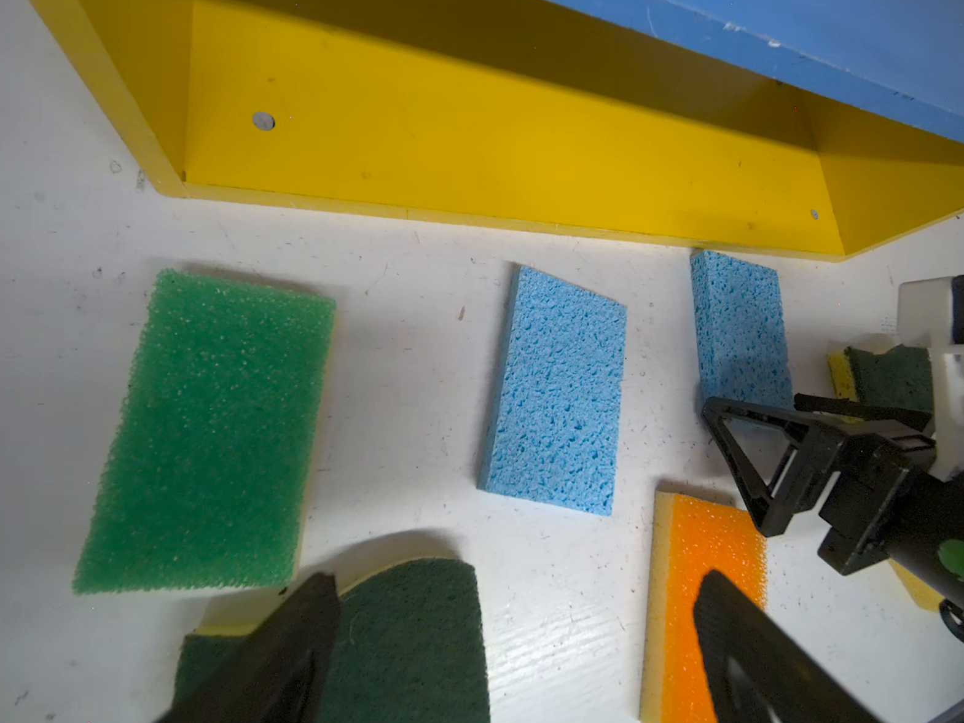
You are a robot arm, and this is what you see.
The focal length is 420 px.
Is the left half of the image free of the green sponge at (207, 434)? No
If the image is split into two equal columns numbered 0 and 1 from the right, which holds the green sponge at (207, 434), column 0 or column 1? Column 1
If a waterline drawn on the image rose steadily from its bottom edge, which of the wavy dark-green sponge at (413, 631) or the green sponge at (207, 434) would it reach last? The green sponge
Viewing the camera frame correctly, on which side of the gripper is the wavy dark-green sponge at (413, 631), left or right? Left
